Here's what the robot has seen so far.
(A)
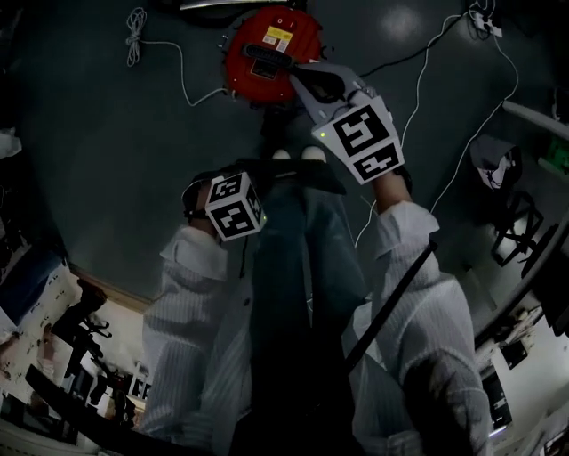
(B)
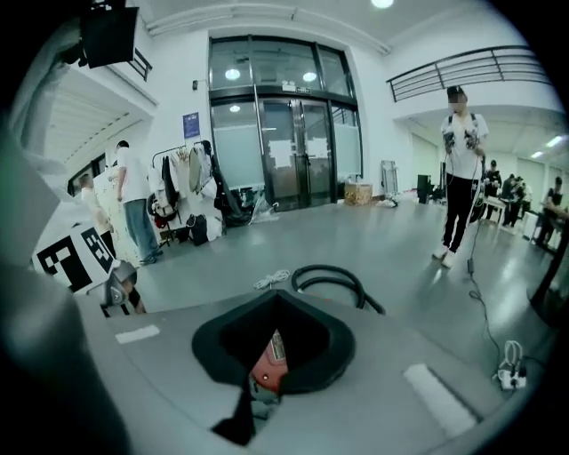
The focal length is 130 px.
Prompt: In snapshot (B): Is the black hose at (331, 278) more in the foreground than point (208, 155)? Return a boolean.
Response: true

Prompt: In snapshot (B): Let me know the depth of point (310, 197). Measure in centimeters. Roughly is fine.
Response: 318 centimetres

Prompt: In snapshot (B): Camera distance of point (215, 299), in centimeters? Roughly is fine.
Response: 92 centimetres

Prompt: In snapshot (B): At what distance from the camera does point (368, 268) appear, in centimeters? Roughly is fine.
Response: 103 centimetres

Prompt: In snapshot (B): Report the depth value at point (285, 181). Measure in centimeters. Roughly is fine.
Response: 293 centimetres

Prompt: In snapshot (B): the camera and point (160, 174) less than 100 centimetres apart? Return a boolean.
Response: false

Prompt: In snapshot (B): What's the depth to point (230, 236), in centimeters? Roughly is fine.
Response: 211 centimetres

